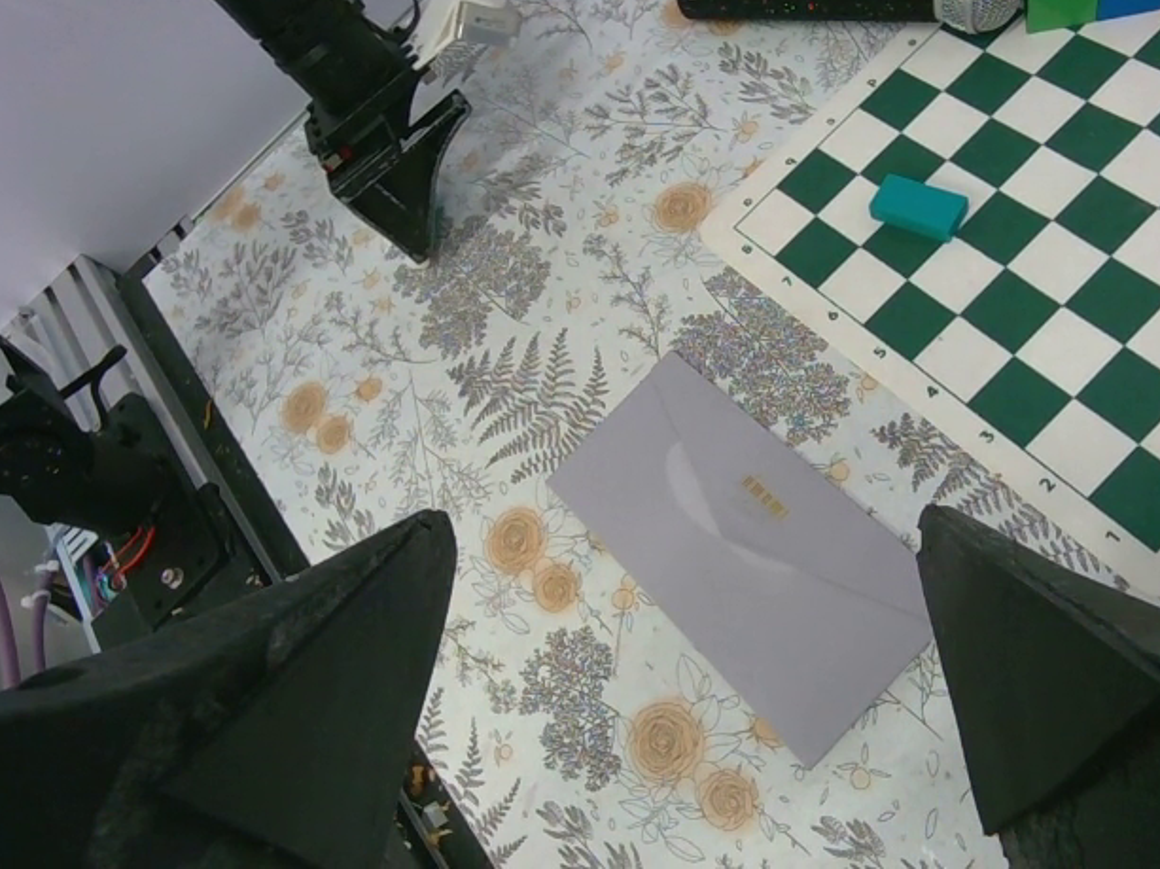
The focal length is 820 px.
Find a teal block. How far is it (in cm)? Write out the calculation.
Position in the image: (918, 207)
Opposite edges: (877, 194), (960, 221)
Size in pixels = sqrt((960 - 877)**2 + (221 - 194)**2) = 87 px
True size ~ 4.9 cm
Depth = focal length * true size / size in pixels = 820 * 4.9 / 87 = 46.2 cm
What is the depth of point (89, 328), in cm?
70.5
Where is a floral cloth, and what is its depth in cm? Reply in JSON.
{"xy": [411, 385], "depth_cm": 55.8}
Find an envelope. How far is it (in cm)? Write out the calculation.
Position in the image: (778, 574)
Opposite edges: (613, 413), (886, 687)
Size in pixels = sqrt((886 - 613)**2 + (687 - 413)**2) = 387 px
True size ~ 21.6 cm
Depth = focal length * true size / size in pixels = 820 * 21.6 / 387 = 45.8 cm
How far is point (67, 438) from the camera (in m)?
0.501
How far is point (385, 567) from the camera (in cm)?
11.5
